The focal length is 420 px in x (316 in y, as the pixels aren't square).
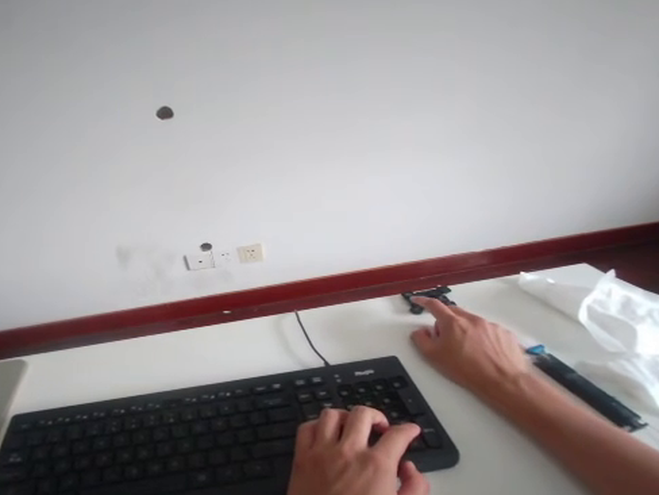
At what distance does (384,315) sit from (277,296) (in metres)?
1.16

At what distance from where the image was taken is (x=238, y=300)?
162.6cm

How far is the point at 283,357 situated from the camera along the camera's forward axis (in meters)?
0.49

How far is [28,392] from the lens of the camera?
0.43 meters

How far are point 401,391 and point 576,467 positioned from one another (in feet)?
0.50

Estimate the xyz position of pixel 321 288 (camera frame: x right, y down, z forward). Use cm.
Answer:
(-4.3, 22.6, 174.0)

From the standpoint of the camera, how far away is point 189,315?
1588mm

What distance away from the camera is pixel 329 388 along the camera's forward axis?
0.44 metres

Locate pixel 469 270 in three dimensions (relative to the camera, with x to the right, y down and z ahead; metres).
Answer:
(0.595, 0.141, 1.964)

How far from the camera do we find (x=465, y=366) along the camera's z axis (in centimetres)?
46.2

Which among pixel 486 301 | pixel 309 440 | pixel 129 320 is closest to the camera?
pixel 309 440

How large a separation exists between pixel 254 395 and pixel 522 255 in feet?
6.07

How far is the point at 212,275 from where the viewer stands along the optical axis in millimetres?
1464

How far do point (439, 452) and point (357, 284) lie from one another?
1438 mm

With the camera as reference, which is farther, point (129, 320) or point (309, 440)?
point (129, 320)

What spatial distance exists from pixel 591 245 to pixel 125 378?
205.0cm

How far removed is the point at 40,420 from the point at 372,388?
1.159ft

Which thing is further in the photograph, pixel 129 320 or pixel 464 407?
pixel 129 320

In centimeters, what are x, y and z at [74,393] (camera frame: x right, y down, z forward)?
(-29.0, 22.0, 42.4)

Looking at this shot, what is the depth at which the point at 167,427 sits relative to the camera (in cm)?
38.6

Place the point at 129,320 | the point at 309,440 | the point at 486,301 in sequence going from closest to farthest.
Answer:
the point at 309,440 < the point at 486,301 < the point at 129,320

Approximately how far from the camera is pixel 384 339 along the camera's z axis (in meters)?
0.53
